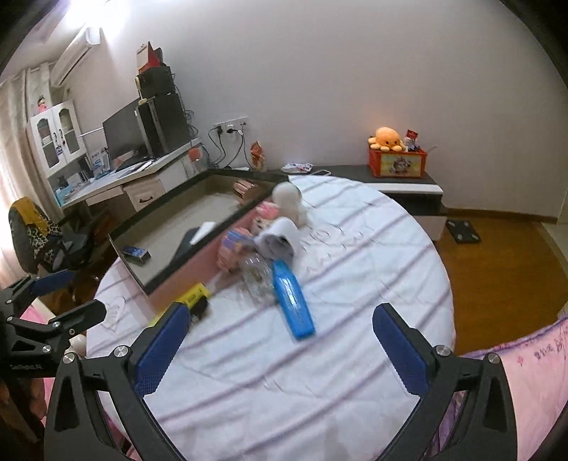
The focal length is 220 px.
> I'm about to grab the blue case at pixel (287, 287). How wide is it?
0.026m
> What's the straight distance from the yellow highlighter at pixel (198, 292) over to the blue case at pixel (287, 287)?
0.108m
